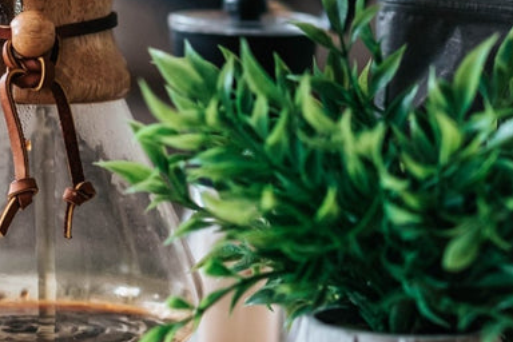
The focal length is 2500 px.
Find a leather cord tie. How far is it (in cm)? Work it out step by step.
Pixel: (35, 76)
Edges: (24, 12), (67, 239)
Apparent size = √((67 − 24)² + (239 − 12)²) = 231 px
Actual size ≈ 8.9 cm
Depth = focal length × actual size ÷ apparent size = 2500 × 8.9 ÷ 231 = 96.3 cm
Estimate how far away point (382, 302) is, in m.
0.884
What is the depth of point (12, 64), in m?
0.960
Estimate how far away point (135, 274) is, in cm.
98.6
